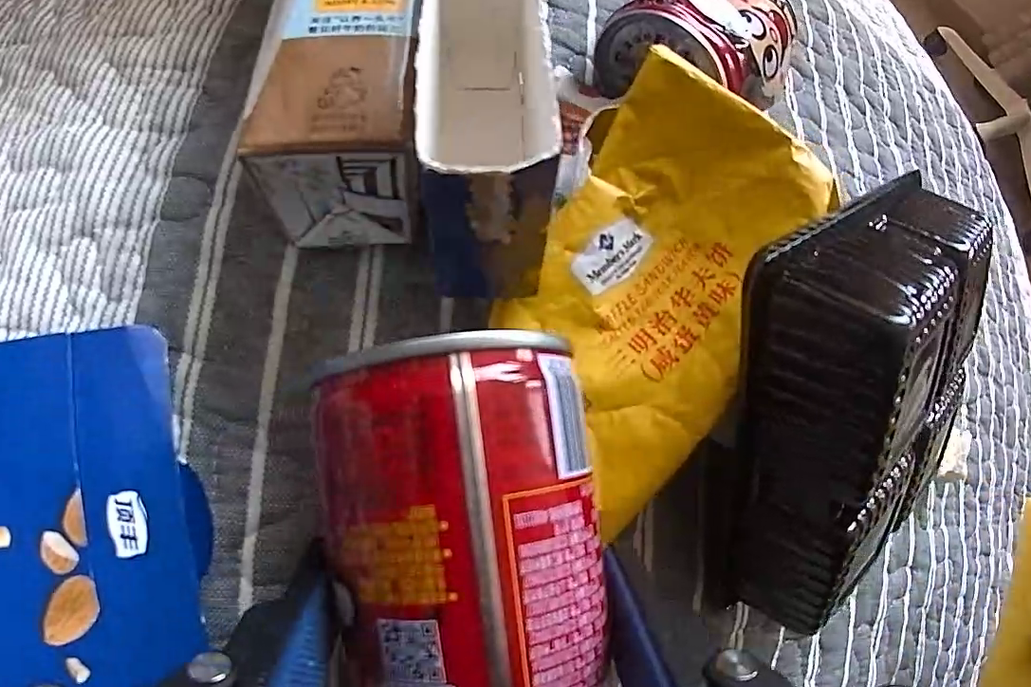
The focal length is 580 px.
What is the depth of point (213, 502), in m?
0.132
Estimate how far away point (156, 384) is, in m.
0.112
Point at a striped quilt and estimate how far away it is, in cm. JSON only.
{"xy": [49, 177], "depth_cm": 12.5}
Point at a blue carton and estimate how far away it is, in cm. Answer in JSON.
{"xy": [60, 516], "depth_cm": 10.0}
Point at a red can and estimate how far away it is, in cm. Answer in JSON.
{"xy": [450, 443], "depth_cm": 8.4}
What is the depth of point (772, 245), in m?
0.101
